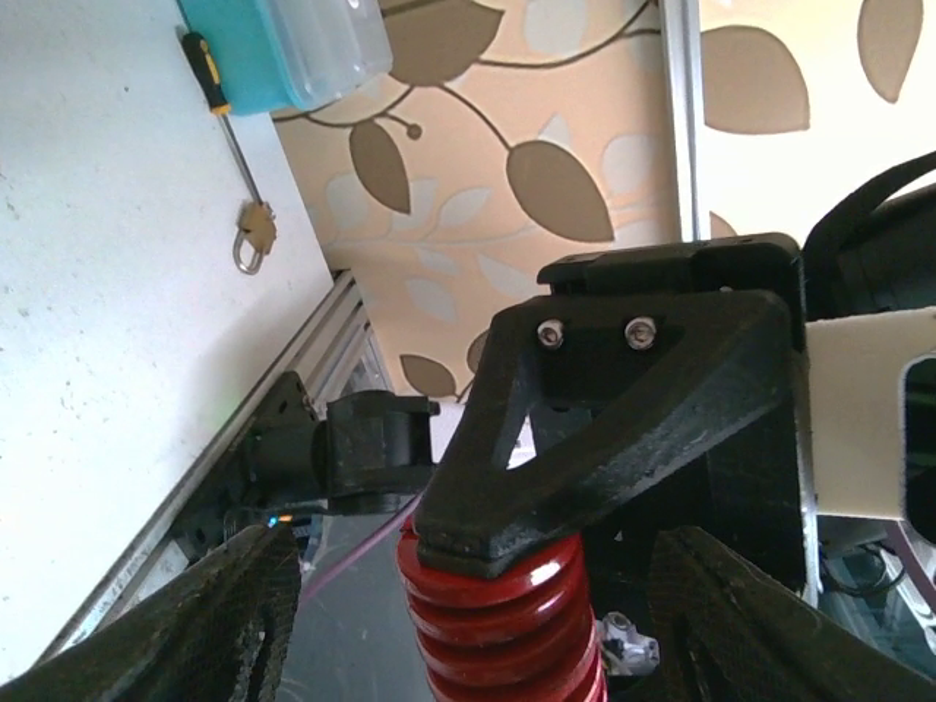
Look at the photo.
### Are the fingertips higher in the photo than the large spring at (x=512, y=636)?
yes

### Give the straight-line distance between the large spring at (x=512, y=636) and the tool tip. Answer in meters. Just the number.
0.017

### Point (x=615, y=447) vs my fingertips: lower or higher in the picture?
higher

